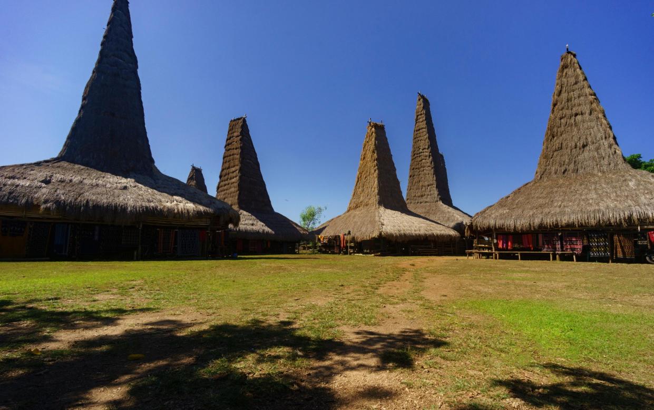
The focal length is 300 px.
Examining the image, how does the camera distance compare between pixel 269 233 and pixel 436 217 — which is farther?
pixel 436 217

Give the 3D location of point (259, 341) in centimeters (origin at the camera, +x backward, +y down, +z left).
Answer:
(-317, 144, 72)

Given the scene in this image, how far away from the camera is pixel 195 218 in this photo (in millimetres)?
17609

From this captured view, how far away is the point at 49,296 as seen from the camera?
517 centimetres

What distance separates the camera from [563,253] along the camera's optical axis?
1711cm

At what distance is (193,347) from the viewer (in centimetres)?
295

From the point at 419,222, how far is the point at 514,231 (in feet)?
25.1

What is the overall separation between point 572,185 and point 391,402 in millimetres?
22040

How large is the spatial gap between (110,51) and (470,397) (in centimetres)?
2659

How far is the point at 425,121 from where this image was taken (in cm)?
3456

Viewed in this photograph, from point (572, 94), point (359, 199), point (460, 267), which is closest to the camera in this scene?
point (460, 267)

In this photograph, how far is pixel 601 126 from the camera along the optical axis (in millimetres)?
18875

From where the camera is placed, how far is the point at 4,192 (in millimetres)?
13711

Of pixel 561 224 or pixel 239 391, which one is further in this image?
pixel 561 224

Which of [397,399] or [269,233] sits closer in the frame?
[397,399]

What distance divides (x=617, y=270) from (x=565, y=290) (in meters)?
7.08

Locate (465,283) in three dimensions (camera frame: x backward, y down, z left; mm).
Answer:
(-7805, 2041, -3600)

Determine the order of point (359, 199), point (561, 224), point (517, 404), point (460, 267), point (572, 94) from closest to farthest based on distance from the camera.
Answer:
point (517, 404) < point (460, 267) < point (561, 224) < point (572, 94) < point (359, 199)

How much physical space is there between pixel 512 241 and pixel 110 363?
2306 centimetres

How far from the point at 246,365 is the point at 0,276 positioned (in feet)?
29.8

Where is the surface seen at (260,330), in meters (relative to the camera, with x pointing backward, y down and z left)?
(-3.55, 1.48, 0.79)

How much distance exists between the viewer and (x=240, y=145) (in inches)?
1082

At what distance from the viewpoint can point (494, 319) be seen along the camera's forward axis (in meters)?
4.19
